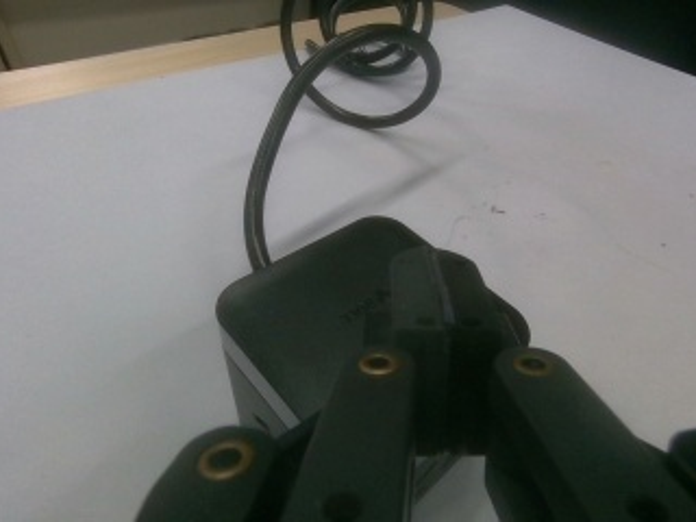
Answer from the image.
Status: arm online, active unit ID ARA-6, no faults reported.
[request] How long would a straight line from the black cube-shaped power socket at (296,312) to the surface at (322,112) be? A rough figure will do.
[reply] Roughly 22 cm.
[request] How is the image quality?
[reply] The picture is rather dim, soft and grainy.
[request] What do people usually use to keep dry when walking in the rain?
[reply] An umbrella or raincoat
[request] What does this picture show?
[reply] A dark gripper is at a black, rounded box with a coiled dark cord, resting on a white surface with a pale wood-coloured strip behind it.
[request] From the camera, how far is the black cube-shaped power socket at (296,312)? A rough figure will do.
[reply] 11 cm from the camera.
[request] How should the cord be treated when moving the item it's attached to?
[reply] Gently, without yanking or snagging it
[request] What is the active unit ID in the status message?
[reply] ARA-6
